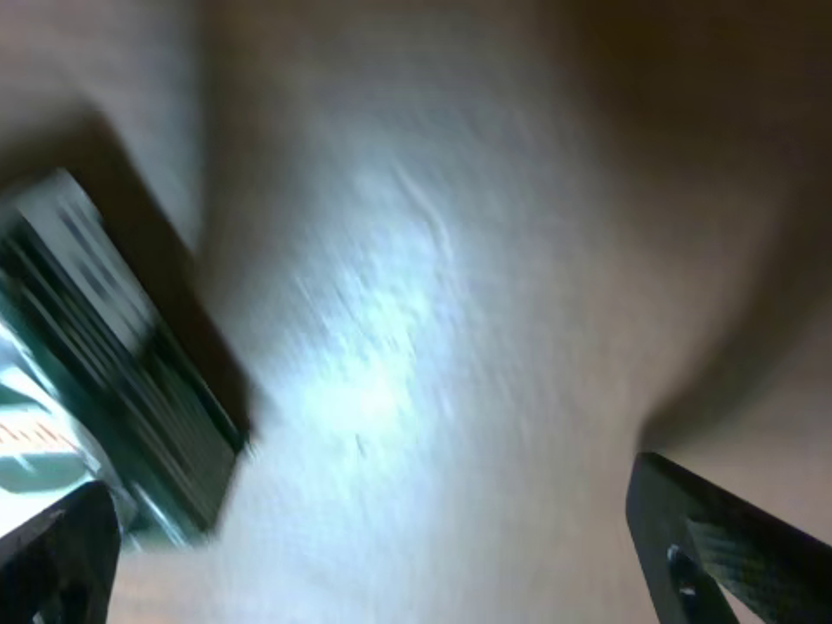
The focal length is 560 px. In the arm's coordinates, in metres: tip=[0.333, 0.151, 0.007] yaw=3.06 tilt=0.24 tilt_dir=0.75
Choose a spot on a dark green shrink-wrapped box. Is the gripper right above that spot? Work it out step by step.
Dark green shrink-wrapped box: pixel (4, 383)
Where the gripper would land: (371, 429)
Error right in the image ~ -0.050 m
Error up in the image ~ 0.027 m
Image right, in the arm's axes = (cos(yaw), sin(yaw)) = (cos(3.06), sin(3.06)) = (-0.997, 0.082)
Image up, in the arm's axes = (-sin(yaw), cos(yaw)) = (-0.082, -0.997)
Move = error right * image right + error up * image up = -0.050 * (-0.997, 0.082) + 0.027 * (-0.082, -0.997) = (0.048, -0.031) m
Target = tip + move = (0.333, 0.151) + (0.048, -0.031) = (0.381, 0.120) m
Length of the move = sqrt(0.048**2 + (-0.031)**2) = 0.057 m
Lined up (within 0.02 m)? 0.057 >= 0.02, so no
